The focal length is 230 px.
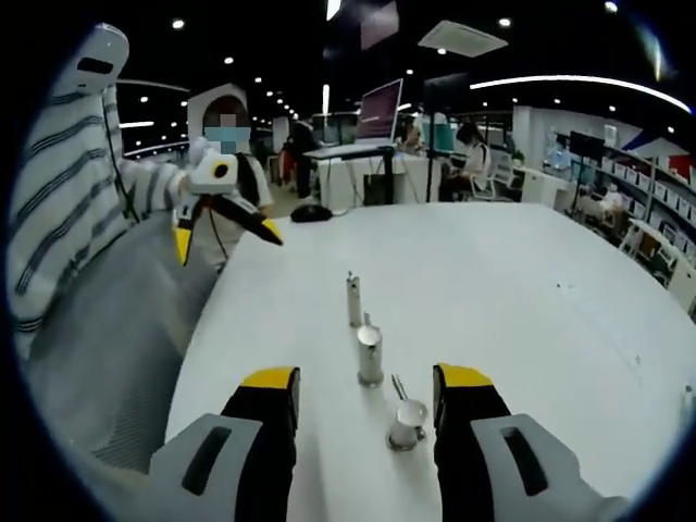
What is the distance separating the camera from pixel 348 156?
648mm

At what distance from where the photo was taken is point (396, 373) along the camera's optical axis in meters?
0.208

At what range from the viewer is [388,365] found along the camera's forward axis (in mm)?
216

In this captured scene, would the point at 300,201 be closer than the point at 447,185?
No

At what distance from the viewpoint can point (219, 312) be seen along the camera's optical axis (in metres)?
0.286

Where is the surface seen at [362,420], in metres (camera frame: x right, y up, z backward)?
(0.003, -0.132, -0.166)

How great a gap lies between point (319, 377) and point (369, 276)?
0.186 metres

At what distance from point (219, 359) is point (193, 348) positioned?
5.0 cm

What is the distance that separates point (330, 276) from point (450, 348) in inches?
8.30

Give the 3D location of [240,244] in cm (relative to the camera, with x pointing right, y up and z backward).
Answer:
(-27.6, 5.1, -48.7)

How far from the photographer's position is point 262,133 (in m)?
4.616

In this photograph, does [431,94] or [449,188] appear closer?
[431,94]

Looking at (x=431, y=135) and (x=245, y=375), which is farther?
(x=431, y=135)

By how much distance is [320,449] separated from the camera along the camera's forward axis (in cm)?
14.1

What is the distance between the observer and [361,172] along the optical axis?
1.939 metres

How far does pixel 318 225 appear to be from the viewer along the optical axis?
1.831 feet

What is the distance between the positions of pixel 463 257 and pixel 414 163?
5.930 feet
